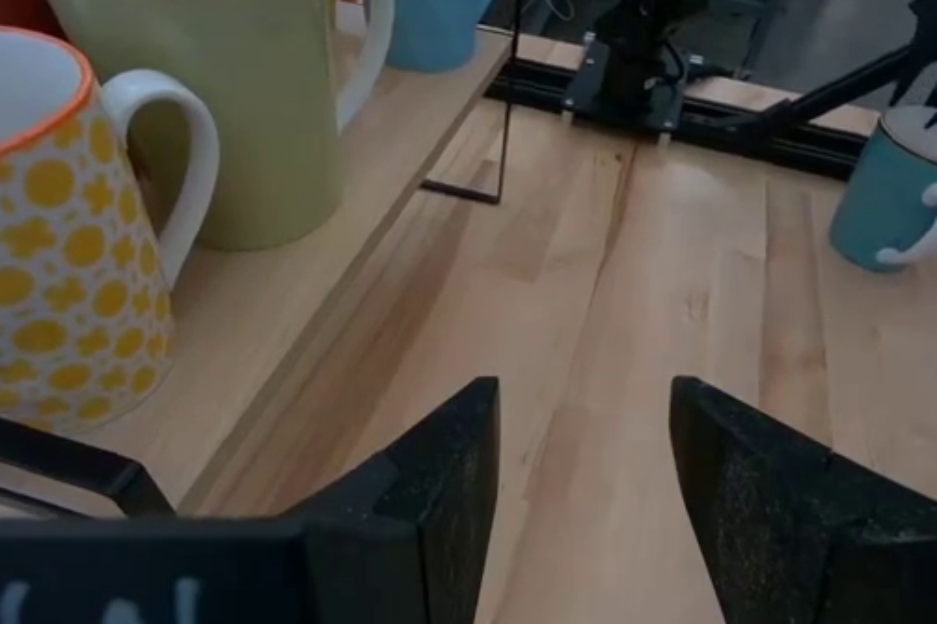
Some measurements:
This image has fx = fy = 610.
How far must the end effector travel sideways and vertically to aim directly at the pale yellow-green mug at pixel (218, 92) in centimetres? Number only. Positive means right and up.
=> [-12.1, 5.4]
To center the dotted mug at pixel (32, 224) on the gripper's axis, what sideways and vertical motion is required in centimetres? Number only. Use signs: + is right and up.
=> [-13.5, 2.4]
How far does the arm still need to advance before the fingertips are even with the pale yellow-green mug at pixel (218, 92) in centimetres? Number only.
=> 12.1
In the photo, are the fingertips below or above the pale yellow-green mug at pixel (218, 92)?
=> below
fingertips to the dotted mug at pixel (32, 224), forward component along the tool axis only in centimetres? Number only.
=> 4.7
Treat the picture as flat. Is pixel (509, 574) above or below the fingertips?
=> below
